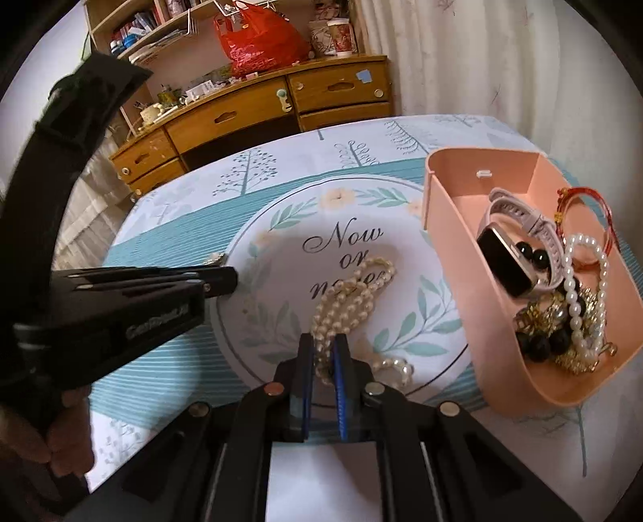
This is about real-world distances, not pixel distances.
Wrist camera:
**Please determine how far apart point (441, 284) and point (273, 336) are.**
Straight line: 4.3 in.

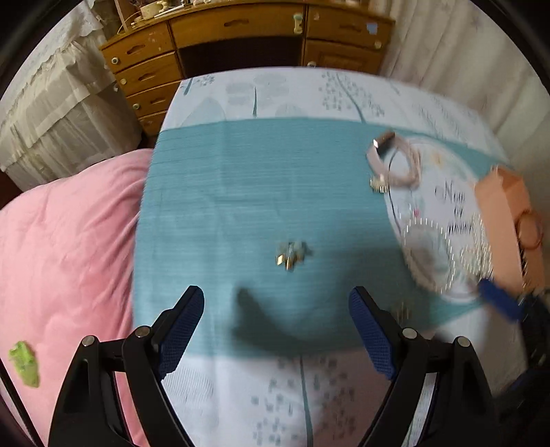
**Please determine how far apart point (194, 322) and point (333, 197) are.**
Straight line: 5.7 in.

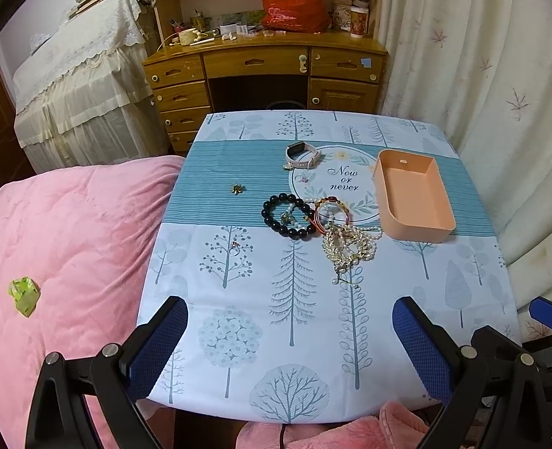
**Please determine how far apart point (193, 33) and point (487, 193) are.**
Straight line: 53.9 in.

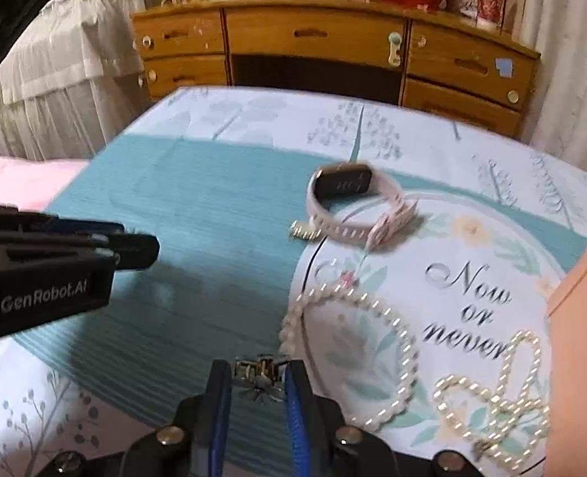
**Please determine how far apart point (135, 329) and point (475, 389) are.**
Straight line: 7.2 in.

